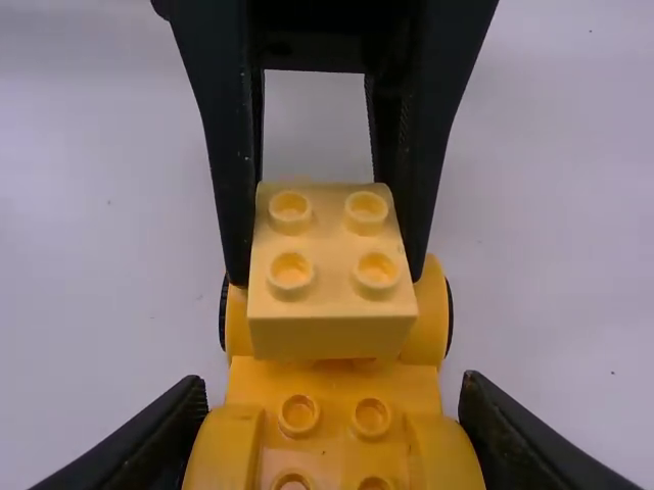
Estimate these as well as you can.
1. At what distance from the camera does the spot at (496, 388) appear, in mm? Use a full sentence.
In this image, the depth of the spot at (496, 388) is roughly 81 mm.
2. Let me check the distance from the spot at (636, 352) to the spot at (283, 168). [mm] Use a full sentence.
Between the spot at (636, 352) and the spot at (283, 168), the distance is 147 mm.
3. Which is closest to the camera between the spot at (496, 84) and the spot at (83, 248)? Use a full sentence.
Measured from the camera, the closer of the spot at (496, 84) and the spot at (83, 248) is the spot at (83, 248).
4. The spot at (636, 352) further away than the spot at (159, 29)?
No.
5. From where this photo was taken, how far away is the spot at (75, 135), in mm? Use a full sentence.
The estimated depth of the spot at (75, 135) from the camera is 188 mm.
